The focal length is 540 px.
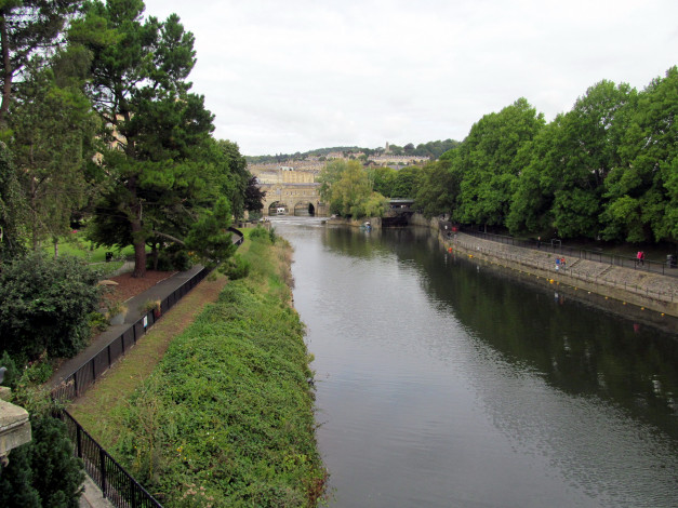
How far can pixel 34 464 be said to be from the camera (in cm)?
688

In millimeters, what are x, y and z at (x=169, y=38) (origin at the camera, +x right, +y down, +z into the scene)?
(-7869, -10000, 24953)

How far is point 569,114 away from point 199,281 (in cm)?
2840

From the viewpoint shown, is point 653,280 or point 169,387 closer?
point 169,387

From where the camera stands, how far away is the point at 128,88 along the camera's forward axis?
24.1 m

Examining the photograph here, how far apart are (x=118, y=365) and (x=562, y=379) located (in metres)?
14.9

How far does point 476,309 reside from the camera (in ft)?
100

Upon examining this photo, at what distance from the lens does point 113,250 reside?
120ft

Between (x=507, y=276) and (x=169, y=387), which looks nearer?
(x=169, y=387)

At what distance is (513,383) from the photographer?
1938cm

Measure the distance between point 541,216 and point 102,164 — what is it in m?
33.2

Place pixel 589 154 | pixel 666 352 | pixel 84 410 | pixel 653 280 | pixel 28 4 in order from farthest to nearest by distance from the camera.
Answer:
1. pixel 589 154
2. pixel 653 280
3. pixel 666 352
4. pixel 28 4
5. pixel 84 410

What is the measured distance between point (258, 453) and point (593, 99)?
35.3m

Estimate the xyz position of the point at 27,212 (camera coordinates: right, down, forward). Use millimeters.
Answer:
(-9017, -1205, 15586)

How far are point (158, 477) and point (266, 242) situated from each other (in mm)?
39799

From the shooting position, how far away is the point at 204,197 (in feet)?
94.7

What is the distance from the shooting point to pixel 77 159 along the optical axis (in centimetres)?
1808

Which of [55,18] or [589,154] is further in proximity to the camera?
[589,154]

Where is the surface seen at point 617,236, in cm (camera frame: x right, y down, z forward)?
(1825, -117, 3522)

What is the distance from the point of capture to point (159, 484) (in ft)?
30.0

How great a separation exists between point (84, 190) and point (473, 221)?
48312 mm

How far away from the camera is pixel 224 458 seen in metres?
10.7

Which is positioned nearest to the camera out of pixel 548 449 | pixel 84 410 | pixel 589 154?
pixel 84 410
